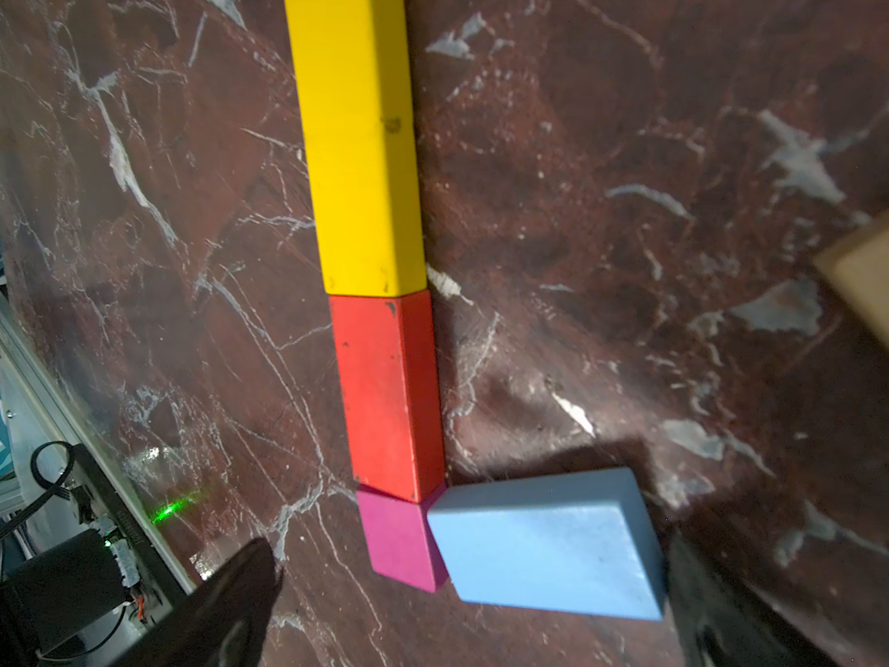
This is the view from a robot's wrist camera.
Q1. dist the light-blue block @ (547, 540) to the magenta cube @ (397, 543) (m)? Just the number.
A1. 0.056

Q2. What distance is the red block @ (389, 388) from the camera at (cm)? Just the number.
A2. 11.8

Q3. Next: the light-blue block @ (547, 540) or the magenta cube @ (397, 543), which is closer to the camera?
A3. light-blue block

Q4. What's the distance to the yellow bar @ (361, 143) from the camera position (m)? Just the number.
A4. 0.102

